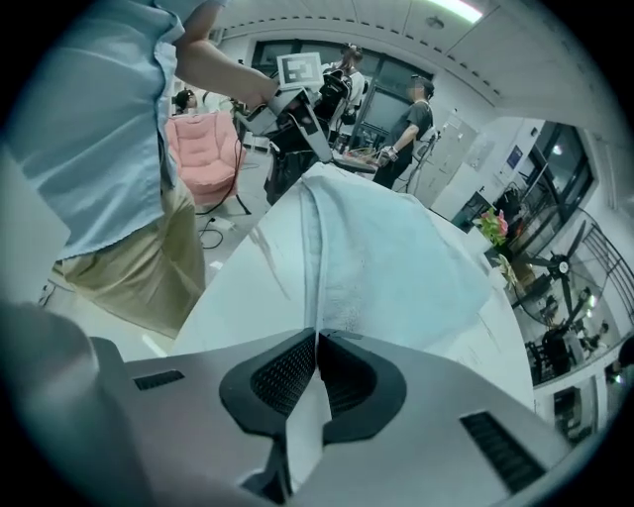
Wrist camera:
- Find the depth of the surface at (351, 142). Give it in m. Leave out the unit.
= 2.479
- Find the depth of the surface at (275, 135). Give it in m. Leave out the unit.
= 0.228
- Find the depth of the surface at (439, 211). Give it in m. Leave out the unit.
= 2.209
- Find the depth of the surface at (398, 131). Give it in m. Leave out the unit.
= 1.011
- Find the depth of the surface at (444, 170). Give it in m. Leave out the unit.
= 1.779
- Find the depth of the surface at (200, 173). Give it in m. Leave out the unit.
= 0.870
